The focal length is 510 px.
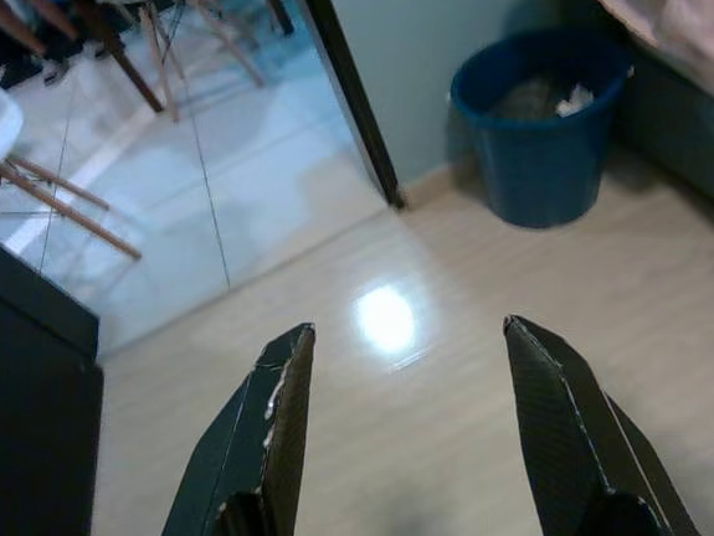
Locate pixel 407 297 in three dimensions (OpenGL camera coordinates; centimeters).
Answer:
(10.2, -5.8, -101.6)

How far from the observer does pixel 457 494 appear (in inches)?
30.63

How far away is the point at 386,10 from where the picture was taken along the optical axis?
865 mm

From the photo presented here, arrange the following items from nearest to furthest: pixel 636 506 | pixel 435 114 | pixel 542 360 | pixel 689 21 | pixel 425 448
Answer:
pixel 636 506
pixel 542 360
pixel 689 21
pixel 425 448
pixel 435 114

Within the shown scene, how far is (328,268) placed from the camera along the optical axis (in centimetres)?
113.6

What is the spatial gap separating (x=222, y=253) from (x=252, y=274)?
0.139 meters

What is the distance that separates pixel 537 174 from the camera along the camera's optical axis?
876 mm

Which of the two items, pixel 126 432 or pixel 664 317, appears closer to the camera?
pixel 664 317

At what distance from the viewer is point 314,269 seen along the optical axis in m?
1.148

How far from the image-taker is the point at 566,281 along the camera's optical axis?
92.3cm

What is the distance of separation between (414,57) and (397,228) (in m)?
0.368

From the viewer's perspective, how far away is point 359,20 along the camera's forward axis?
33.87 inches

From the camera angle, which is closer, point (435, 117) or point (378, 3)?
point (378, 3)

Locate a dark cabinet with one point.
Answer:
(29,431)

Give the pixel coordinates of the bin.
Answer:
(542, 122)

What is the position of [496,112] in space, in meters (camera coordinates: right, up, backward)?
(0.276, 0.309, -0.996)

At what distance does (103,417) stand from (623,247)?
1.093m

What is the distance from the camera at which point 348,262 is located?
1.130 meters

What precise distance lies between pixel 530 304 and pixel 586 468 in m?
0.892
